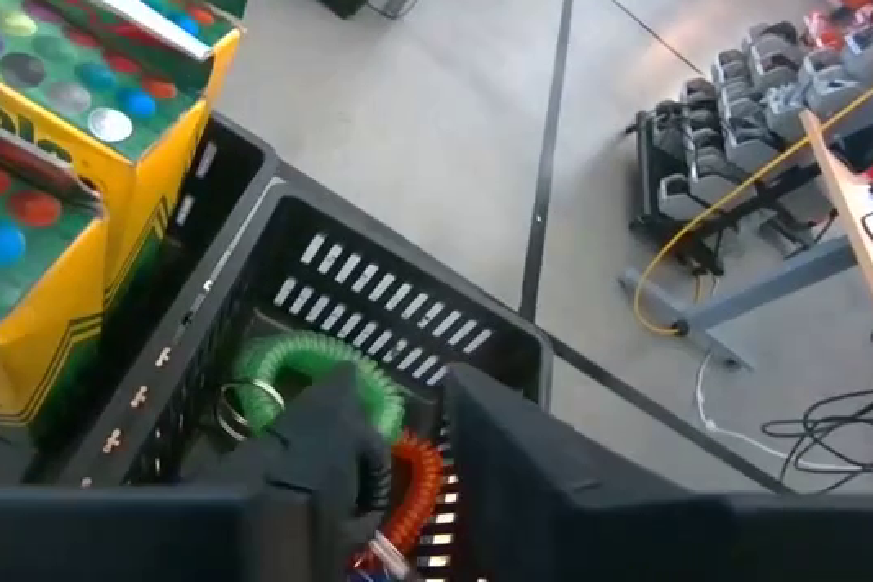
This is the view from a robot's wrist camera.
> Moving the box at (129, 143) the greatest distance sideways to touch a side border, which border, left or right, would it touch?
Right
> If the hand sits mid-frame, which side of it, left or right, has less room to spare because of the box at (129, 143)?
Left
